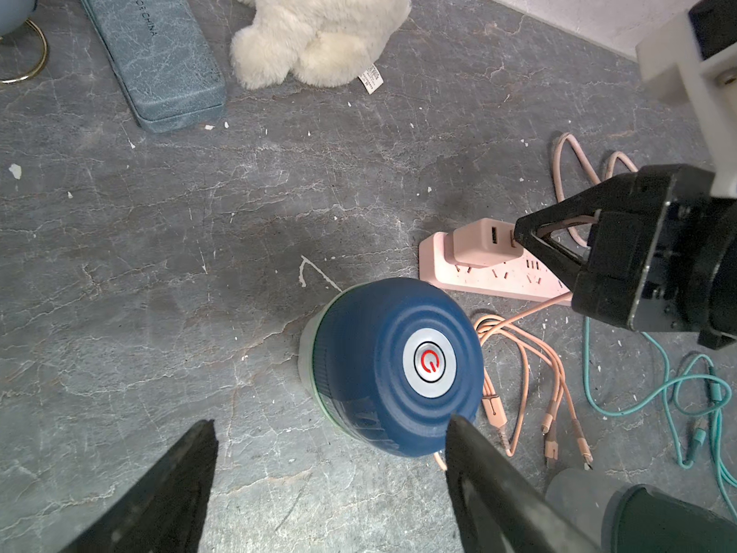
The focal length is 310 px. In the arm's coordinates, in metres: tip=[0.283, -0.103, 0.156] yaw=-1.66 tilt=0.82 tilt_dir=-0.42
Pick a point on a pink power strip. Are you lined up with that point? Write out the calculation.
Pink power strip: at (520, 279)
Going straight down, the gripper lands at: (265, 396)
Offset right in the image ≈ 0.231 m
Offset up in the image ≈ 0.093 m
Image right, in the arm's axes = (cos(yaw), sin(yaw)) = (cos(-1.66), sin(-1.66)) = (-0.089, -0.996)
Image up, in the arm's axes = (-sin(yaw), cos(yaw)) = (0.996, -0.089)
Move = offset right * image right + offset up * image up = 0.231 * (-0.089, -0.996) + 0.093 * (0.996, -0.089) = (0.072, -0.238) m
Goal = tip + move = (0.283, -0.103) + (0.072, -0.238) = (0.355, -0.341) m
Distance to move = sqrt(0.072^2 + (-0.238)^2) = 0.249 m
Lined up (within 0.02 m)? 0.249 >= 0.02, so no
